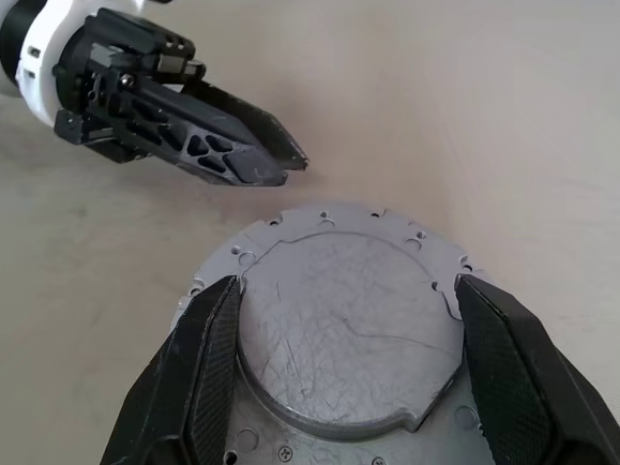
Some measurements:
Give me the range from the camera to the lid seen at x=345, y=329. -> Seen from the camera, the lid seen at x=345, y=329 lies at a depth of 3.8 inches.
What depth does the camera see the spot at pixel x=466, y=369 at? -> From where the picture was taken, the spot at pixel x=466, y=369 is about 3.7 inches away.
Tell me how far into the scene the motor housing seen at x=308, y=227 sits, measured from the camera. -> Looking through the camera, the motor housing seen at x=308, y=227 is about 4.7 inches away.
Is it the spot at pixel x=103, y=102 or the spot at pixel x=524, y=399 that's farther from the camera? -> Between the spot at pixel x=103, y=102 and the spot at pixel x=524, y=399, the greater distance from the camera belongs to the spot at pixel x=103, y=102.
